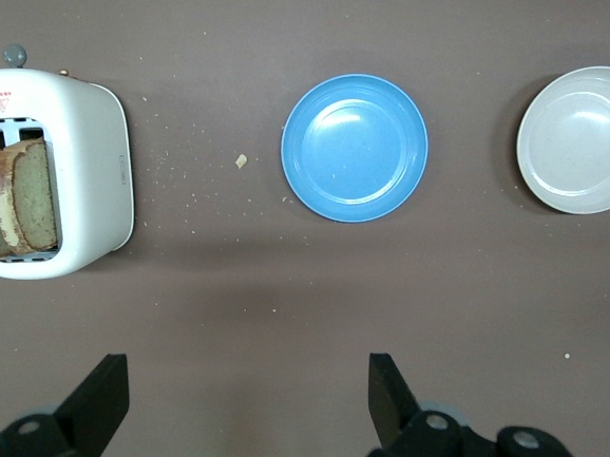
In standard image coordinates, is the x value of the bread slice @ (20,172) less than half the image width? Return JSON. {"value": "yes"}
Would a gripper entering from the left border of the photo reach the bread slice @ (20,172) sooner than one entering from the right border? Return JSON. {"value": "yes"}
